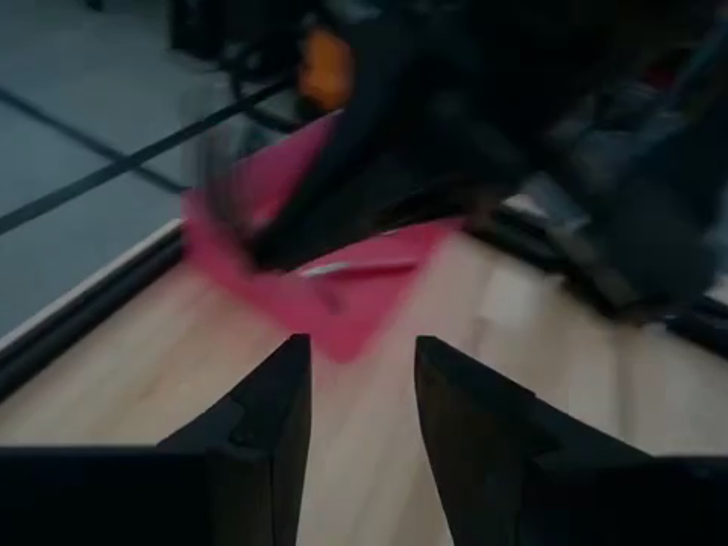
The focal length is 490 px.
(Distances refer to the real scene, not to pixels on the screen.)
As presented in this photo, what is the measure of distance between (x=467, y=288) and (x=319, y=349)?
182 millimetres

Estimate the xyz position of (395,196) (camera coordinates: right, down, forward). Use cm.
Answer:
(0.9, -2.3, 15.2)

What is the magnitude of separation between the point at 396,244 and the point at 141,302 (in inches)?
9.86

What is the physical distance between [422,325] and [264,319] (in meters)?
0.140

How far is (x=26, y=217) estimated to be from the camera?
149.1 centimetres

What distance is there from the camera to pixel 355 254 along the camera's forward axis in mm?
478

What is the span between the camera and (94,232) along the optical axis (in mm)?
1526

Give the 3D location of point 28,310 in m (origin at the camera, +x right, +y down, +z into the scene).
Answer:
(-0.907, 0.100, 1.255)

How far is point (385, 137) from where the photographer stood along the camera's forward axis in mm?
154

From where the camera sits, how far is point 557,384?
43.4cm

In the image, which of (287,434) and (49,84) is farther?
(49,84)

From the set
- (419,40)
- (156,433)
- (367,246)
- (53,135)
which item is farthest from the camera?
(53,135)

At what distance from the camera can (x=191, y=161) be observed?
6.386ft

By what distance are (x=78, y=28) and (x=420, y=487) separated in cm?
310.7

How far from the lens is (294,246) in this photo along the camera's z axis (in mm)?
162

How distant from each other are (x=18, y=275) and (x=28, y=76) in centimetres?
128.4

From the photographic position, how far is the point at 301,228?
6.38 inches

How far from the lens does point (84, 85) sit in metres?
2.154

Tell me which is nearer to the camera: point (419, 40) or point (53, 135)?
point (419, 40)

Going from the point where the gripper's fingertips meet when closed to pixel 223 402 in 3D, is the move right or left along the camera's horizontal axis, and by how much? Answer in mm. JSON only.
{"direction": "left", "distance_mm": 23}

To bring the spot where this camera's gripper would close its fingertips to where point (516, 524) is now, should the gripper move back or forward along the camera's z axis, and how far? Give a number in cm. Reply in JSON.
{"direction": "back", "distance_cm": 4.4}

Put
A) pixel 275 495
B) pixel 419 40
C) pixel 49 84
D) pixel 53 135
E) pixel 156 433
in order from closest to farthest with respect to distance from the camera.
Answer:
pixel 275 495 → pixel 419 40 → pixel 156 433 → pixel 53 135 → pixel 49 84

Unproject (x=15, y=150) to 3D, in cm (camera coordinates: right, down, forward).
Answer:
(-128.1, -45.0, 171.0)

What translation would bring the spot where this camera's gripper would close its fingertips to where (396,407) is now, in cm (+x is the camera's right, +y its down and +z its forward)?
(2.2, 8.0, 25.9)

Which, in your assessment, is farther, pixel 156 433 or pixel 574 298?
pixel 574 298

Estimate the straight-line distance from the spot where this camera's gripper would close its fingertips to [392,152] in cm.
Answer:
7.4

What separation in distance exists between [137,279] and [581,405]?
377 mm
